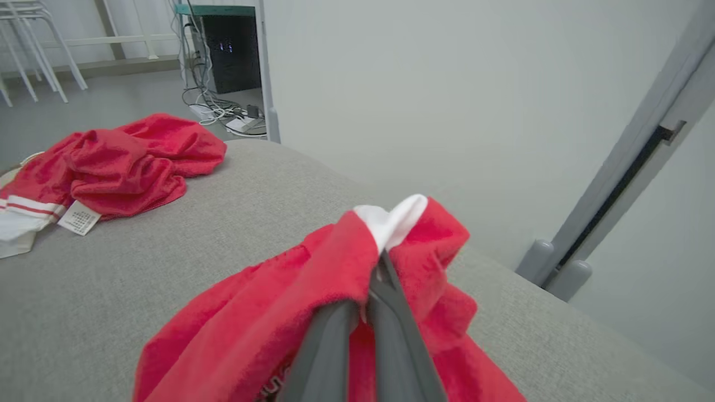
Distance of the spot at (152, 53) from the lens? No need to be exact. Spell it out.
one hundred ninety-one centimetres
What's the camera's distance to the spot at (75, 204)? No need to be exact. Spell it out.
twenty-six centimetres
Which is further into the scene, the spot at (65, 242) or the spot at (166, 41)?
the spot at (166, 41)
